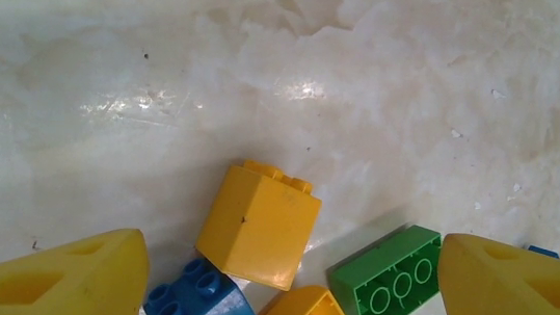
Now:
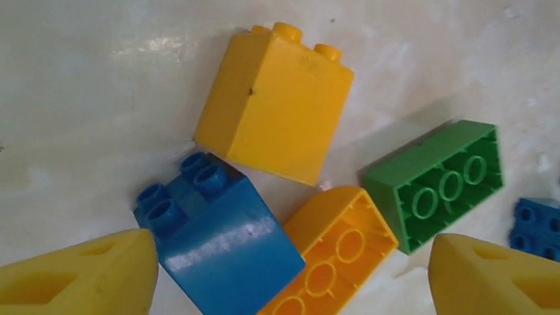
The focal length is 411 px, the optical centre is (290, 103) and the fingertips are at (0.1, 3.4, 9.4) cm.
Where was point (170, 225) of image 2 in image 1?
out of view
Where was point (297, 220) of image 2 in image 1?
out of view
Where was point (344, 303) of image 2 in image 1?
out of view
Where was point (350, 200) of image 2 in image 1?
[317, 299]
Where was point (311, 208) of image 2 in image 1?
[284, 306]
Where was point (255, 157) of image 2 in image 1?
[244, 269]
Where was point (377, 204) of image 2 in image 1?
[339, 302]
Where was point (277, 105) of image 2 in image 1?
[262, 229]
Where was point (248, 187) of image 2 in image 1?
[238, 294]
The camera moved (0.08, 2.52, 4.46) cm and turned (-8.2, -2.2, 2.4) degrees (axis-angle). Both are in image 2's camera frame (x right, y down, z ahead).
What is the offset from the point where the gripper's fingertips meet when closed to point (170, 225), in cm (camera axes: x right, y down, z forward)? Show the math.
In image 1: out of view, so can't triangulate
Depth ≈ 10.9 cm
Right of the camera = (x - centre x) · depth / focal length = (170 - 290) · 10.9 / 411 = -3.2 cm
Down from the camera = (y - centre y) · depth / focal length = (225 - 103) · 10.9 / 411 = 3.2 cm
Offset = (right, down, depth) - fingertips = (-3.2, 3.2, 10.9) - (0.1, 3.4, 9.4) = (-3.3, -0.2, 1.5) cm
Would closing now pinch that exact spot? maybe
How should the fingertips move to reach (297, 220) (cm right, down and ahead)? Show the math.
In image 1: out of view, so can't triangulate
Depth ≈ 15.2 cm
Right of the camera = (x - centre x) · depth / focal length = (297 - 290) · 15.2 / 411 = 0.3 cm
Down from the camera = (y - centre y) · depth / focal length = (220 - 103) · 15.2 / 411 = 4.3 cm
Offset = (right, down, depth) - fingertips = (0.3, 4.3, 15.2) - (0.1, 3.4, 9.4) = (0.2, 0.9, 5.8) cm
Would closing now pinch that exact spot? no
